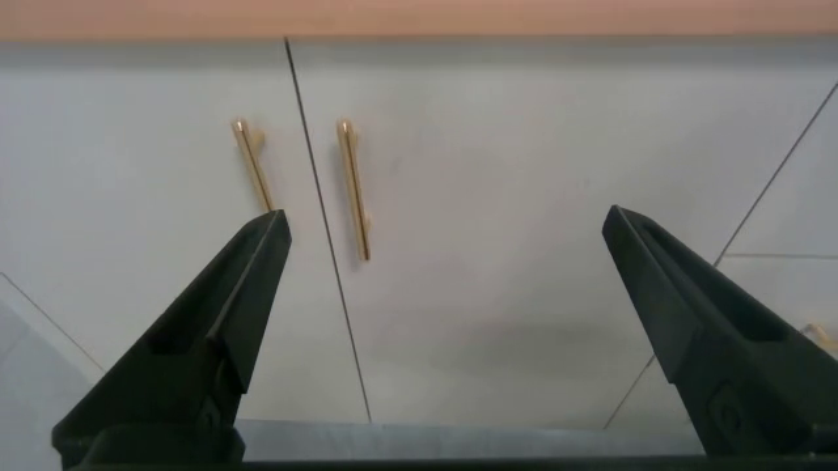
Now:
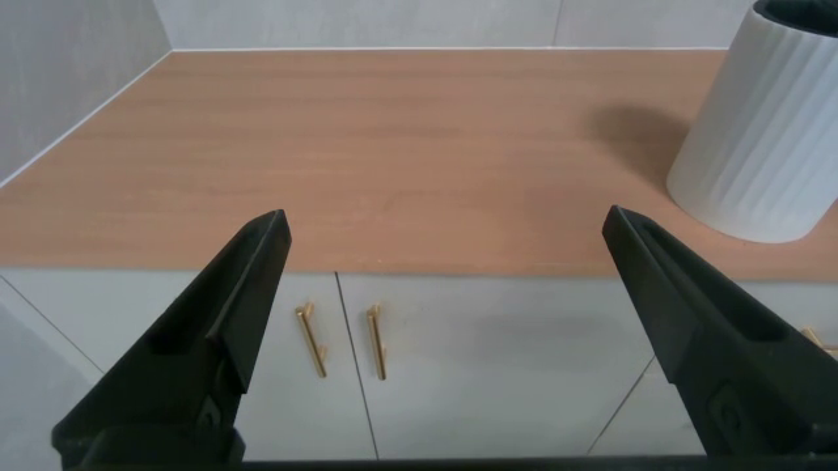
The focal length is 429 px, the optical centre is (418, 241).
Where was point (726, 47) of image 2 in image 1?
out of view
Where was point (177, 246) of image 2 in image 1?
out of view
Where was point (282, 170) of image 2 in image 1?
out of view
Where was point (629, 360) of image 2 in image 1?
[706, 236]
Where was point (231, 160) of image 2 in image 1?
out of view
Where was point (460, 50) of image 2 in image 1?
out of view
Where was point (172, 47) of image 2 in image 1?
out of view
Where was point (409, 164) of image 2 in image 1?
out of view
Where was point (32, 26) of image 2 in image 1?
out of view
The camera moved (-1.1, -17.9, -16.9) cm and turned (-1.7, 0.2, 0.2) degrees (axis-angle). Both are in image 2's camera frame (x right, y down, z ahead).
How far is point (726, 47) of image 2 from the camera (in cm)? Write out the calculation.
Same point in image 1: out of view, so can't triangulate
Depth by eye: about 84.4 cm
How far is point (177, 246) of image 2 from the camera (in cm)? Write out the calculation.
Same point in image 1: out of view, so can't triangulate
Depth by eye: about 44.6 cm
